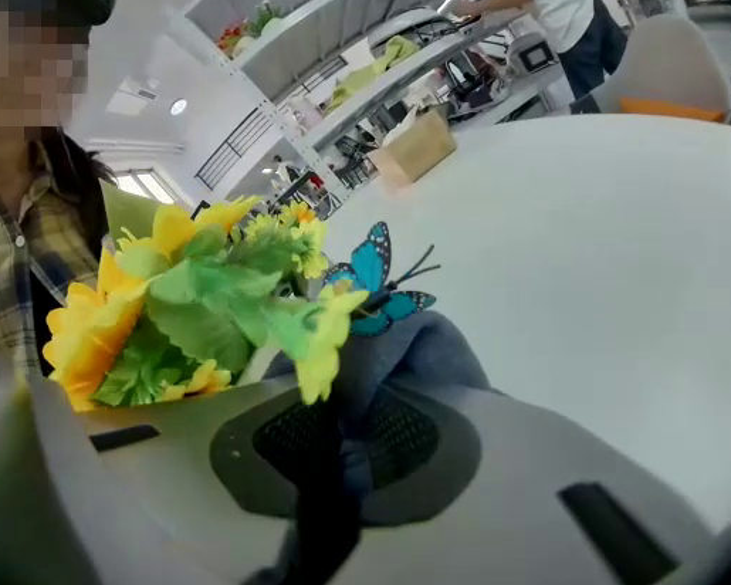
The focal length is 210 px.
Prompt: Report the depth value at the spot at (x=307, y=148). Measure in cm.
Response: roughly 65 centimeters

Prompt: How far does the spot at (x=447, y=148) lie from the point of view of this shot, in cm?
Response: roughly 31 centimeters

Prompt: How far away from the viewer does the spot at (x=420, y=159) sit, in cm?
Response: roughly 32 centimeters

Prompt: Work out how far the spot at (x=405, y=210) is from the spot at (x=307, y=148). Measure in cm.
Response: roughly 58 centimeters

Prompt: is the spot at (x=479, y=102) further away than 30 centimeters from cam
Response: yes

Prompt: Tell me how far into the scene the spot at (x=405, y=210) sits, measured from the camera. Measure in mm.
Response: roughly 321 millimeters

